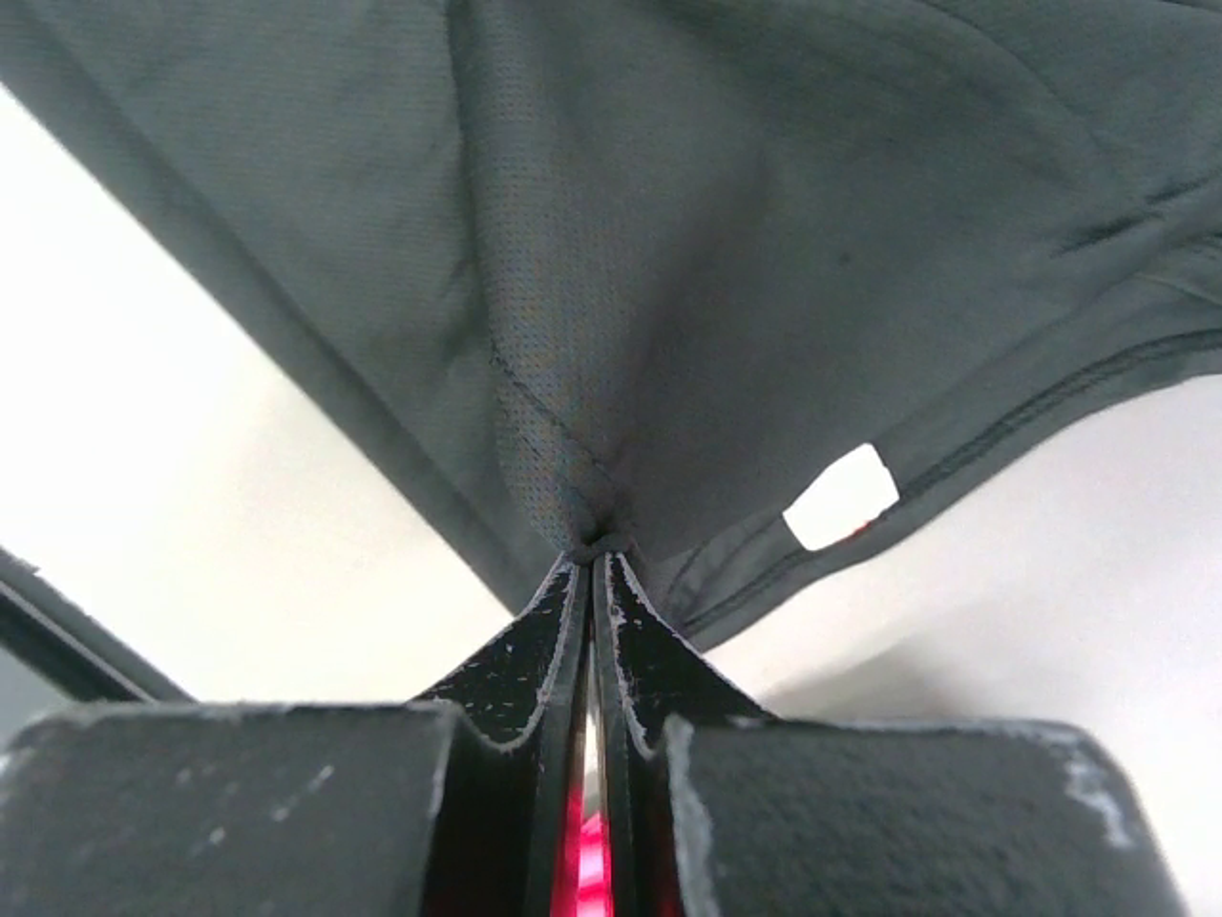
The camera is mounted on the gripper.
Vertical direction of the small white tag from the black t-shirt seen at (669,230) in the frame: down
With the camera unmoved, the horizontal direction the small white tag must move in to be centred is left.
